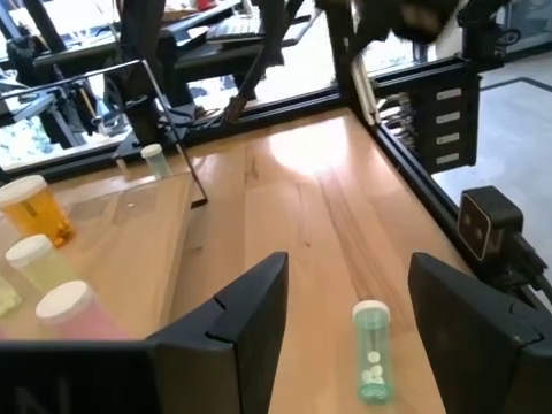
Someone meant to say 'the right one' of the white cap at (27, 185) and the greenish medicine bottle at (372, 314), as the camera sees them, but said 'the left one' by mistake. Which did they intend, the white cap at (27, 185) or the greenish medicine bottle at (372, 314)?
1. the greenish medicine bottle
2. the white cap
1.
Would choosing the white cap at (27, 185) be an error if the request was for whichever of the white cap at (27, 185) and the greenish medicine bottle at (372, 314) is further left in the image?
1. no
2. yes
1.
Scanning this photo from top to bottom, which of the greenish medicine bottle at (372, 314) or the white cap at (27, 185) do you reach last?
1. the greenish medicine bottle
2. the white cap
1.
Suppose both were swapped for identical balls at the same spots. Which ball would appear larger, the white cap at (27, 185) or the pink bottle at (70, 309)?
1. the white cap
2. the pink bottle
2.
